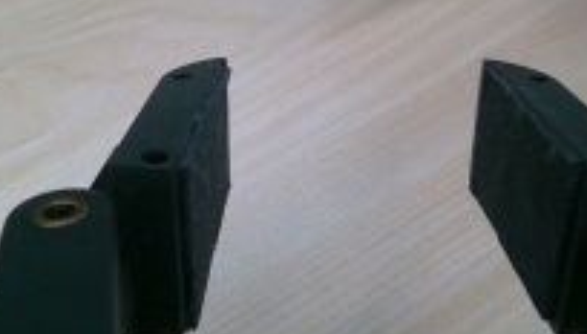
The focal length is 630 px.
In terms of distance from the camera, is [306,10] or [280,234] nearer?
[280,234]

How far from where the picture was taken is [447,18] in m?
0.203

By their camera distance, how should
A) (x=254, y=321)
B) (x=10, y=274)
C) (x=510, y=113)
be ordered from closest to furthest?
(x=10, y=274) < (x=510, y=113) < (x=254, y=321)

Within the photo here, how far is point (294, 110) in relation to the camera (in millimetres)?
182

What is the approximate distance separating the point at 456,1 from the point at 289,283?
113 millimetres

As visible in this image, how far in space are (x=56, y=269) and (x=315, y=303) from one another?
0.316ft

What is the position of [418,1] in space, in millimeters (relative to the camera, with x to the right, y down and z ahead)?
(42, -56, 206)

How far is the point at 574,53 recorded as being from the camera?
0.651 ft

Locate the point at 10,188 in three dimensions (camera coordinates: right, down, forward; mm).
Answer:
(-74, 5, 166)

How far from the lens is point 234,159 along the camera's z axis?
0.173 m

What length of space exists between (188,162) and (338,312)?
0.085 metres

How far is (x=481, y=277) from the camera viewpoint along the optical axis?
0.159 m

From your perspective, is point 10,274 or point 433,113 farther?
point 433,113

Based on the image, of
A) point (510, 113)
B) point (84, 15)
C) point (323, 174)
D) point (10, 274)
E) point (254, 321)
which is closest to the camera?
point (10, 274)

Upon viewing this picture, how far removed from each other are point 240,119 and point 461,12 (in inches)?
3.34

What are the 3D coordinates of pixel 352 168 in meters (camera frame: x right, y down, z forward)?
(0.016, 0.000, 0.173)

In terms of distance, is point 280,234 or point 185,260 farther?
point 280,234

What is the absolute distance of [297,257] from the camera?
160 millimetres

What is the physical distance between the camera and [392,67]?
192 millimetres

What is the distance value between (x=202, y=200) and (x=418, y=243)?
88 millimetres

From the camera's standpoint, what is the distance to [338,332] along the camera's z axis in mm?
152

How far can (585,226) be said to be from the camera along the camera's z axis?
0.078 metres

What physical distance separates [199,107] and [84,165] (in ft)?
0.290
